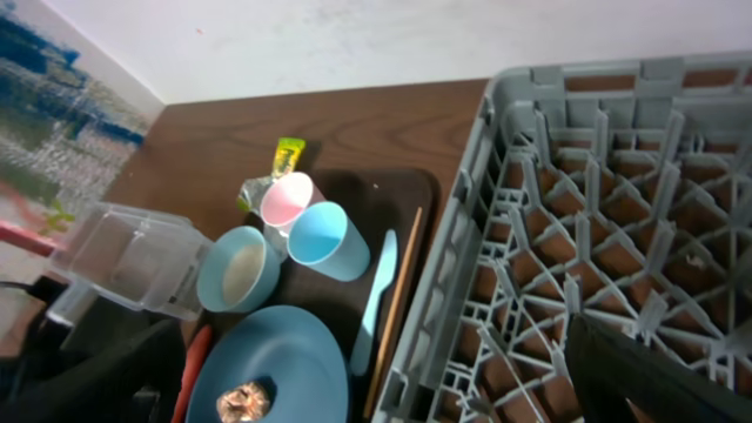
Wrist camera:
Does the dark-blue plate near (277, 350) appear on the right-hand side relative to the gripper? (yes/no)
No.
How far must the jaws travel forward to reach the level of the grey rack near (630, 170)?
I'd say 29.5 cm.
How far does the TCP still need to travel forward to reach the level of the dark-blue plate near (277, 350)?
27.3 cm ahead.
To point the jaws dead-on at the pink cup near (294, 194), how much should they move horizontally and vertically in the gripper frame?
The alignment correction needed for the pink cup near (294, 194) in the gripper's frame is 10.2 cm left and 11.4 cm down.
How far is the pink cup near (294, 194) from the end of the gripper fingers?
Approximately 40.9 cm.
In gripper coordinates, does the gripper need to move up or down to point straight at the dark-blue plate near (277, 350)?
Move the gripper down.
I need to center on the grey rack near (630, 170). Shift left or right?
For the grey rack near (630, 170), it's right.
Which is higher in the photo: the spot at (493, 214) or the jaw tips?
In the photo, the spot at (493, 214) appears higher than the jaw tips.
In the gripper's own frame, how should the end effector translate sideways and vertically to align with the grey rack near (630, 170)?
Move the gripper 25.9 cm right and 5.2 cm down.
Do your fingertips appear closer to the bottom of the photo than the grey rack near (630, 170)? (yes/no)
Yes.
